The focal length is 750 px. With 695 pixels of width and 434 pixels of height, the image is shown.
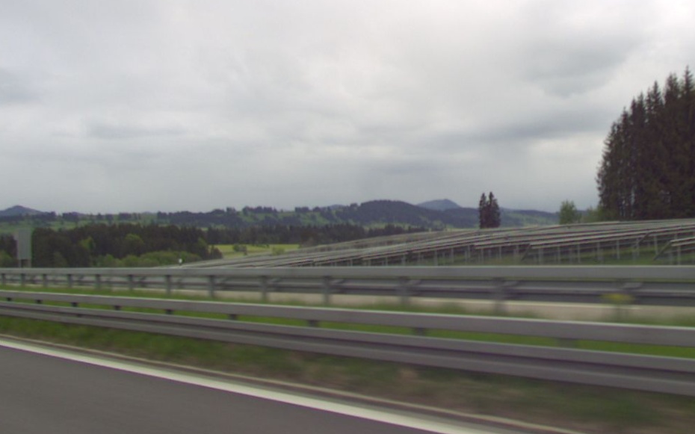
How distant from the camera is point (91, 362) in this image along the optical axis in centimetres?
1255

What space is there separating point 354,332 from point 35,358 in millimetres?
7001

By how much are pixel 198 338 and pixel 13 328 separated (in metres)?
7.57

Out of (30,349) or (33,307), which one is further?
(33,307)

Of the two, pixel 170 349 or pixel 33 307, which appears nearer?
pixel 170 349

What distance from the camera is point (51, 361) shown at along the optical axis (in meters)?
12.8

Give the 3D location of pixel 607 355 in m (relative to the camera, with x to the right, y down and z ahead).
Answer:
(2.28, 1.17, 6.25)

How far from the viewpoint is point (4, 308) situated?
1857cm

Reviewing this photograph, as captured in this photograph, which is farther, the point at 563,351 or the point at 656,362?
the point at 563,351

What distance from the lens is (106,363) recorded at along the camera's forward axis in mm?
12368

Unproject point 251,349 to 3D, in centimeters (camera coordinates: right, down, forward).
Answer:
(-134, 185, 1085)

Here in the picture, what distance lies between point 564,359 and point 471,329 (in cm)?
135

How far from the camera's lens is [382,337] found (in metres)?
8.52

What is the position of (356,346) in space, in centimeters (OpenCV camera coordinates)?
(13, 151, 893)

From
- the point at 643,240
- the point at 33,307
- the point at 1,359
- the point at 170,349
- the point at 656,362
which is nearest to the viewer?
the point at 656,362

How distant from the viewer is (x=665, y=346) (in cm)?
680

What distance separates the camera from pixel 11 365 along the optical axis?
40.3ft

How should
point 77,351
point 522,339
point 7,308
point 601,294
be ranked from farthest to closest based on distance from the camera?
point 7,308
point 77,351
point 601,294
point 522,339

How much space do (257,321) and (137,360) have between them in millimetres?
1929

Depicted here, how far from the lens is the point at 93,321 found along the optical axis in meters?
14.5

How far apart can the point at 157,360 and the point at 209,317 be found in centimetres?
123

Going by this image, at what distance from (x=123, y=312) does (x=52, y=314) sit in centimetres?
341

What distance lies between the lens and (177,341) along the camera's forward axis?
12.3 meters
